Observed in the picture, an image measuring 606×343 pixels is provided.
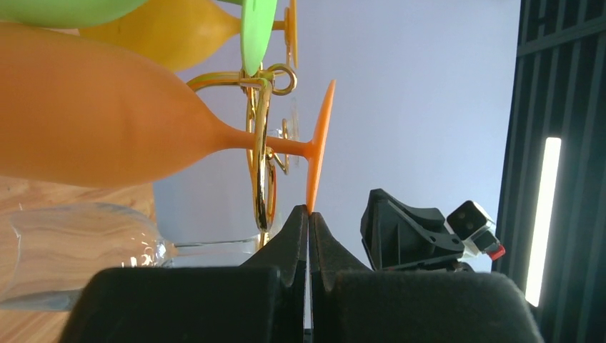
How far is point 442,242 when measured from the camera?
33.3 cm

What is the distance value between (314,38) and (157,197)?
0.58m

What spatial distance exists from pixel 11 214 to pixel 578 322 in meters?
2.64

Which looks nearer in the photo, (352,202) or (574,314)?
(352,202)

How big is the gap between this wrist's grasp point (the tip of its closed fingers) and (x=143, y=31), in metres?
0.20

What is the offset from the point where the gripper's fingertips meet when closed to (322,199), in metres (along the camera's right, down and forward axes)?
(0.039, 0.047, 0.688)

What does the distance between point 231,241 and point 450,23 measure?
0.81 metres

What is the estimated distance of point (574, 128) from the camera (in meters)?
1.81

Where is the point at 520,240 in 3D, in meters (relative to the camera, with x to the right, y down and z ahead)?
(1.533, 0.475, 2.206)

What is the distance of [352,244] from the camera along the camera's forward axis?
34.05 inches

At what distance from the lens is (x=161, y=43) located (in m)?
0.24

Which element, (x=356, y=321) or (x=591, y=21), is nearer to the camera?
(x=356, y=321)

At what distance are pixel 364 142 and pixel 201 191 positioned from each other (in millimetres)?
449

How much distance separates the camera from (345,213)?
2.780ft

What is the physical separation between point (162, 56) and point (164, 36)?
1.7 centimetres

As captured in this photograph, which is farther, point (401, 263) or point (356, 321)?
point (401, 263)

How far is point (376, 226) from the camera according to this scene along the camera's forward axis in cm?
31.5

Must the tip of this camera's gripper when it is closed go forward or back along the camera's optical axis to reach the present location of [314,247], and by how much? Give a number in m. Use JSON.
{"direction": "back", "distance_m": 0.054}

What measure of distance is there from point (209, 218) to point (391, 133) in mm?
540

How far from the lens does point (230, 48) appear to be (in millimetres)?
761

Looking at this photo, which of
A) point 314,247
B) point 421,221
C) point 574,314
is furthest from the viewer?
point 574,314

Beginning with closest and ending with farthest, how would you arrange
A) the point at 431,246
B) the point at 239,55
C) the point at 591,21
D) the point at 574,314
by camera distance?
the point at 431,246 → the point at 239,55 → the point at 591,21 → the point at 574,314

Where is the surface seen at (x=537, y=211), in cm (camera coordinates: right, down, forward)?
(155.0, 25.1, 206.2)

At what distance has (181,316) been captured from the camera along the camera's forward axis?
0.03 m

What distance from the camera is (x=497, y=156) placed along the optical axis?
2.741 ft

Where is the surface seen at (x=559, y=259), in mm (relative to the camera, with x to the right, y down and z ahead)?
(1605, 540, 1951)

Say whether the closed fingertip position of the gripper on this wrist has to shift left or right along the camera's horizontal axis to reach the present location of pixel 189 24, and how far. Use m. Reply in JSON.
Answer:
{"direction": "left", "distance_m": 0.096}
